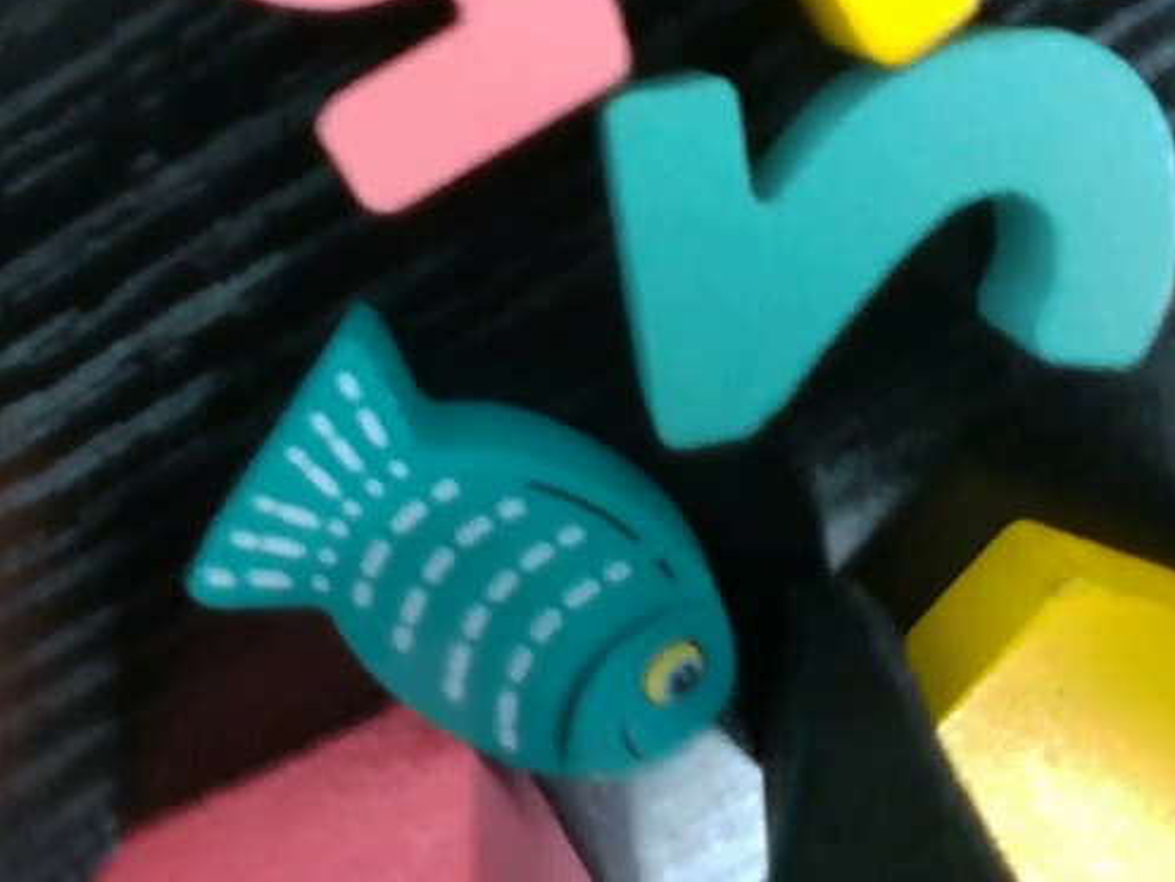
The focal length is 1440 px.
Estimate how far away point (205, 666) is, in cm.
11.7
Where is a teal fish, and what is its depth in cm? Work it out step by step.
Position in the image: (486, 583)
Edges: (265, 444), (721, 712)
Apparent size = √((721 − 265)² + (712 − 444)²) = 529 px
True size ≈ 3.9 cm
Distance from the camera = focal length × true size / apparent size = 1440 × 3.9 / 529 = 10.6 cm
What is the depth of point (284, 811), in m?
0.112
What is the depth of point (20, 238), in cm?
10.8
